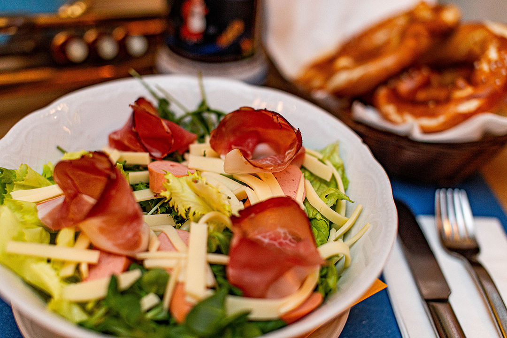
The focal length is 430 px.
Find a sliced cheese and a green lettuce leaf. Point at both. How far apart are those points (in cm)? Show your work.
Sliced cheese: at (272, 304), depth ≈ 23.5 cm
Green lettuce leaf: at (195, 197), depth ≈ 29.0 cm
Difference in the image plane ≈ 7.5 cm
Depth difference = 29.0 − 23.5 = 5.5 cm
Total distance = √(difference in the image plane² + depth difference²) = √(7.5² + 5.5²) = 9.3 cm
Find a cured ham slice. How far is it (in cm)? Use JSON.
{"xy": [98, 205], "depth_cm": 25.3}
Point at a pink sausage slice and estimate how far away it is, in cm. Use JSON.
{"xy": [108, 266], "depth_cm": 25.3}
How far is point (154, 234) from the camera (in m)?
0.275
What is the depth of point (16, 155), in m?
0.315
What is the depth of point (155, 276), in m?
0.245
